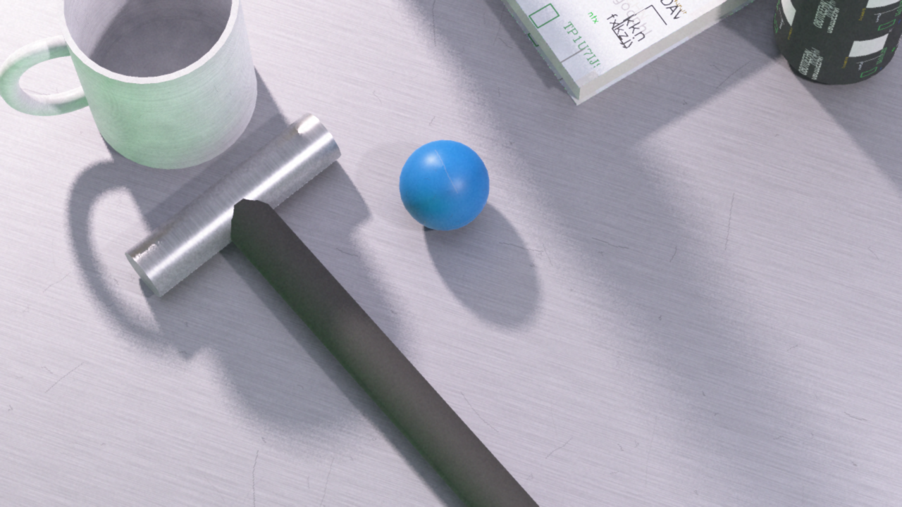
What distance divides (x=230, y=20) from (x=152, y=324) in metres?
0.154

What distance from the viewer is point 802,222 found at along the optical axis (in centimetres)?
111.4

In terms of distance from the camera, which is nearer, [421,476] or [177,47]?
[421,476]

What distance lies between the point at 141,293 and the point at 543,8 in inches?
9.37

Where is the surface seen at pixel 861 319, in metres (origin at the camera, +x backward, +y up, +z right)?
(-1.096, -0.031, 0.193)

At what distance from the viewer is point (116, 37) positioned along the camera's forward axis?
1.141 m

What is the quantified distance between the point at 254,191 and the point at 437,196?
0.088m

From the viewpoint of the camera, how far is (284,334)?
1095 millimetres

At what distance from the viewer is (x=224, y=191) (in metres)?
1.093

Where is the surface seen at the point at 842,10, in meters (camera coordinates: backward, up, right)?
(-1.061, 0.111, 0.179)

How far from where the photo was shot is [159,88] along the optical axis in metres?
1.039

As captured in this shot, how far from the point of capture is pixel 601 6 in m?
1.131

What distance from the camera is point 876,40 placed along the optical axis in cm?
109.0

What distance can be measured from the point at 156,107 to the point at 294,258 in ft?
0.312

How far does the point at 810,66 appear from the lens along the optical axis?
1124mm
